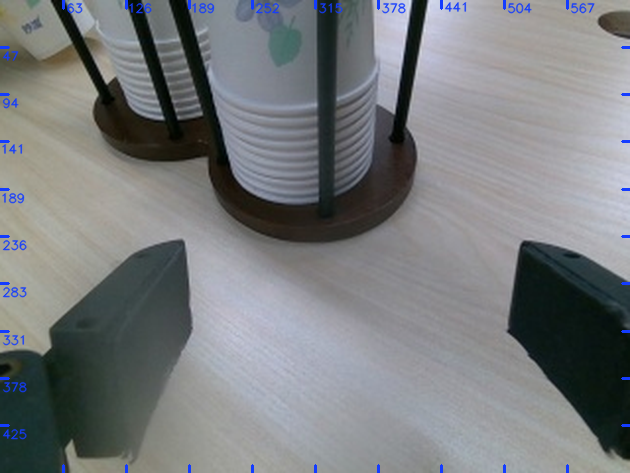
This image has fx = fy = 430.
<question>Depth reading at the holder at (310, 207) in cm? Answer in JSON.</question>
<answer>{"value_cm": 19.5}</answer>
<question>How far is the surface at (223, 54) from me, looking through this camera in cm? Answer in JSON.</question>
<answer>{"value_cm": 15.8}</answer>
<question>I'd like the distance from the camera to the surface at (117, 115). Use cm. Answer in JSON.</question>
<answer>{"value_cm": 25.2}</answer>
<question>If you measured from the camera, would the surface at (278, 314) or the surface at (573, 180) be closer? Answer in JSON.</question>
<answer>{"value": "surface at (278, 314)"}</answer>
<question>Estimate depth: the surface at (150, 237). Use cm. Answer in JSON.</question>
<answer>{"value_cm": 20.5}</answer>
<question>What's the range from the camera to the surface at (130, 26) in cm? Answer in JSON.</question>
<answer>{"value_cm": 20.4}</answer>
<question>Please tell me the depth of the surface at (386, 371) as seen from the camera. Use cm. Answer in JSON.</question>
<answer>{"value_cm": 15.9}</answer>
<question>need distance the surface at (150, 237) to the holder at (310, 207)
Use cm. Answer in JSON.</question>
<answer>{"value_cm": 7.9}</answer>
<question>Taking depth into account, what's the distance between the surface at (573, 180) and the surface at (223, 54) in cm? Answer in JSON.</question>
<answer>{"value_cm": 18.1}</answer>
